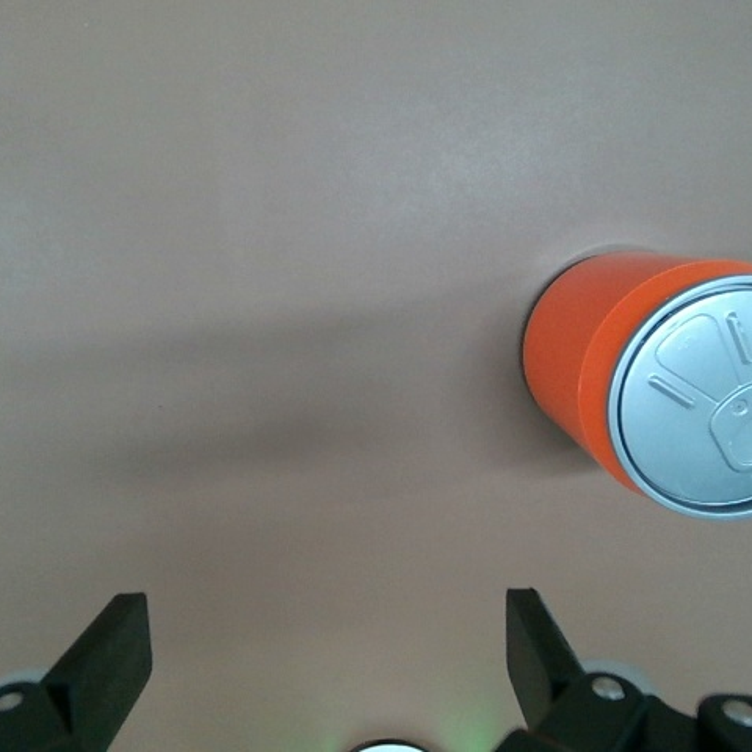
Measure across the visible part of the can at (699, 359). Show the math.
True size ≈ 16.2 cm
Edge pixels: (634, 490), (748, 263)
Size in pixels = √((748 - 634)² + (490 - 263)²) = 254 px
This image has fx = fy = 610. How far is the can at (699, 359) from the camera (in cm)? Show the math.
Depth = focal length · true size / size in pixels = 610 · 16.2 / 254 = 38.9 cm
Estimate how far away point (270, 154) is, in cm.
55.0
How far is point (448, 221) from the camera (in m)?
0.56
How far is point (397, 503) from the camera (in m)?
0.63
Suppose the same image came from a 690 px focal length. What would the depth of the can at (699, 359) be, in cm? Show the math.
Depth = focal length · true size / size in pixels = 690 · 16.2 / 254 = 44.0 cm
